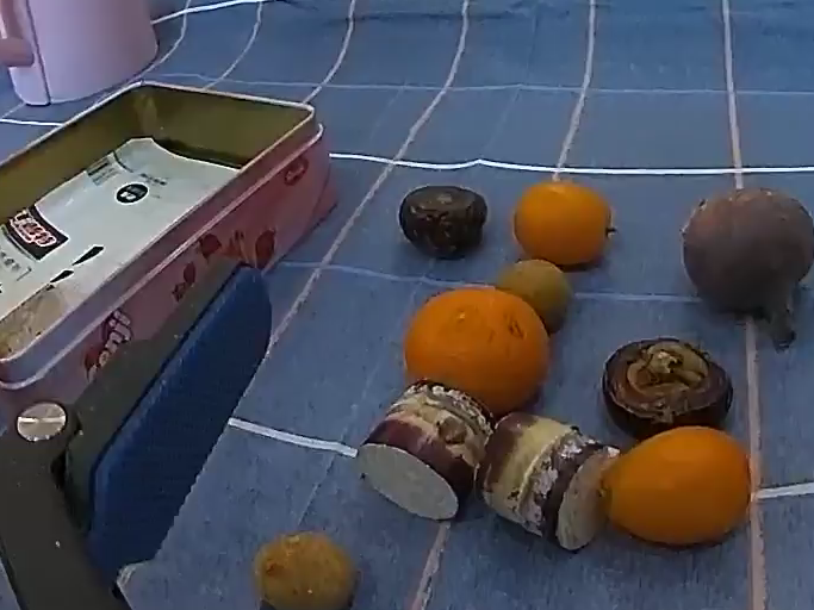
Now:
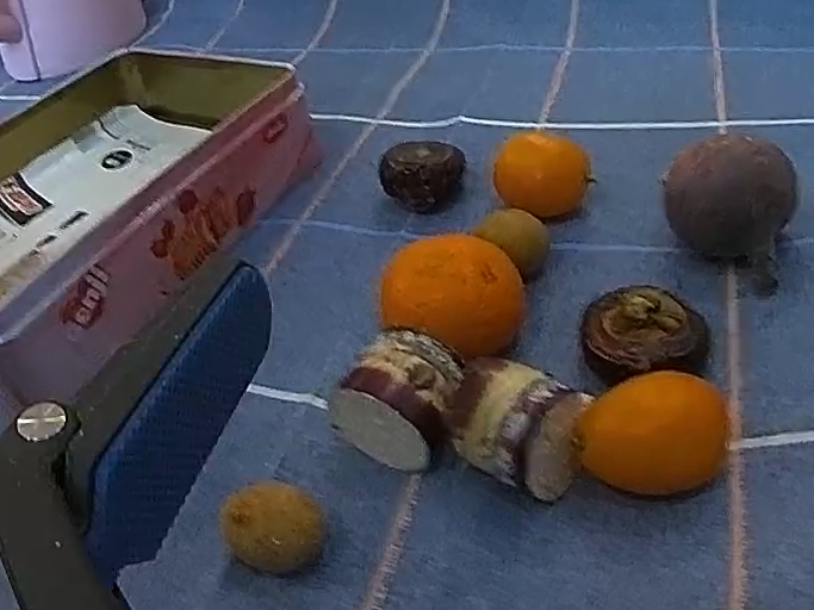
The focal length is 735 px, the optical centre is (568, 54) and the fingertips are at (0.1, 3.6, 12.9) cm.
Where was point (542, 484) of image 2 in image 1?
[569, 534]
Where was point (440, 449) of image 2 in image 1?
[468, 500]
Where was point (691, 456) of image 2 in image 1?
[713, 507]
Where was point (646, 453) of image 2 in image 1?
[670, 503]
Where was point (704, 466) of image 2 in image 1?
[726, 516]
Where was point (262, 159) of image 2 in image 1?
[282, 201]
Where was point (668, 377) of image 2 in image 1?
[692, 431]
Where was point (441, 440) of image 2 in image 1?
[469, 491]
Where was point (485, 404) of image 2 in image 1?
[515, 459]
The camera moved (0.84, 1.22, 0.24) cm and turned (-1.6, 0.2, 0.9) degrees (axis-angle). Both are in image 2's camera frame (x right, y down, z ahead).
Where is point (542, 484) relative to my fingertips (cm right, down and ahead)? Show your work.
Match in image 1: (569, 534)
Lens distortion: too large to triangulate
Depth ~ 16.5 cm
Right of the camera ~ -0.7 cm
Down from the camera ~ 11.0 cm
From the fingertips = (right, down, depth) - fingertips = (-0.7, 11.0, 16.5) - (0.1, 3.6, 12.9) = (-0.8, 7.4, 3.6) cm
Between the fingers? no
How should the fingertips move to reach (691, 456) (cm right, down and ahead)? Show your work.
Match in image 1: (713, 507)
Lens distortion: too large to triangulate
Depth ~ 16.3 cm
Right of the camera ~ 3.1 cm
Down from the camera ~ 10.1 cm
From the fingertips = (right, down, depth) - fingertips = (3.1, 10.1, 16.3) - (0.1, 3.6, 12.9) = (3.0, 6.5, 3.4) cm
Between the fingers? no
